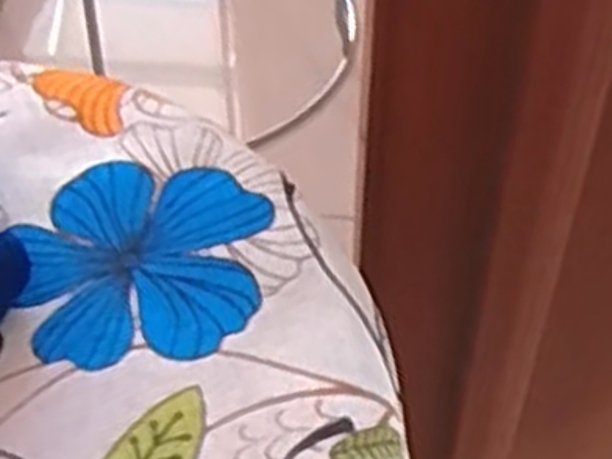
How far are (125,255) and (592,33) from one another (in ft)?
0.587

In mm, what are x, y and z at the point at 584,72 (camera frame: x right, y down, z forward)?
(95, -53, 412)

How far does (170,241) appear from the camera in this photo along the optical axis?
328 mm

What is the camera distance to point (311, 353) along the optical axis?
30.6 cm

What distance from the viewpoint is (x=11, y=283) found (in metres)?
0.305

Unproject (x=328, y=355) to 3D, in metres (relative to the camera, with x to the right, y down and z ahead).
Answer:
(0.006, 0.033, 0.306)

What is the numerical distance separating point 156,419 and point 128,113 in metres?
0.114

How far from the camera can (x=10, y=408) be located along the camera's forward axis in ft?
0.951

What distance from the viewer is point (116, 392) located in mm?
293

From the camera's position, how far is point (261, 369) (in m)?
0.302

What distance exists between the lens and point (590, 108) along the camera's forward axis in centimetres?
42.4

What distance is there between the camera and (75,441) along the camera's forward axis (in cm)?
28.3

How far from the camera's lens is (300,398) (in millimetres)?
296

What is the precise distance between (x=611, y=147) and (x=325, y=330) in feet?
0.567

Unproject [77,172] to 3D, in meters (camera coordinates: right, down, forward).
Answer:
(-0.069, -0.017, 0.346)

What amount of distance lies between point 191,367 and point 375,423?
0.050 meters
